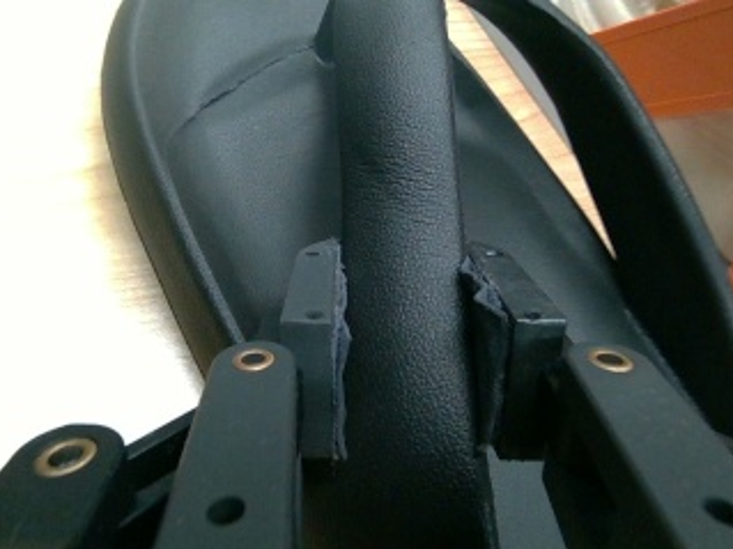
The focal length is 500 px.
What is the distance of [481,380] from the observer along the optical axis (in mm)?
87

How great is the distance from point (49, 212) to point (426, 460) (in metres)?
0.111

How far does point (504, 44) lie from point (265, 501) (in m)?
0.207

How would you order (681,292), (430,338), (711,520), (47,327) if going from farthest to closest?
(681,292) → (47,327) → (430,338) → (711,520)

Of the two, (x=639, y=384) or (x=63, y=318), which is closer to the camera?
(x=639, y=384)

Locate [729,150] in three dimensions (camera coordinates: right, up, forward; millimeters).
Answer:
(109, 37, 153)

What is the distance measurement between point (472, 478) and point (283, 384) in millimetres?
37

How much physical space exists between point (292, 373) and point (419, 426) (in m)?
0.027

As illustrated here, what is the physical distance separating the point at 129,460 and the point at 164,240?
0.054 meters

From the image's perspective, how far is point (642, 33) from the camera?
0.157 m

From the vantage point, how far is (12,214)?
0.122 metres

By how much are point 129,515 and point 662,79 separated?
17.8cm

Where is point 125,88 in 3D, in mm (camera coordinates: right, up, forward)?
(-59, 46, 120)

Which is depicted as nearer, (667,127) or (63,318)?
(63,318)

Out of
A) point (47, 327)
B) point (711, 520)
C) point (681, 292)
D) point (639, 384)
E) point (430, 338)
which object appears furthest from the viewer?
point (681, 292)

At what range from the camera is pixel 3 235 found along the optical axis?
119 mm

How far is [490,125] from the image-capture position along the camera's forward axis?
187 millimetres

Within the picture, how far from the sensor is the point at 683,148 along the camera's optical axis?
167 millimetres

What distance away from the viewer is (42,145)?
13.3 cm

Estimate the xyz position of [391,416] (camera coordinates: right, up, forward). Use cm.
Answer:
(0.4, -2.4, 8.6)

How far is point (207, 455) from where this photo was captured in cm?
5.5

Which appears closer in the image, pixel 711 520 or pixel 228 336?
pixel 711 520

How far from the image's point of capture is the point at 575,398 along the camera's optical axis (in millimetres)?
70
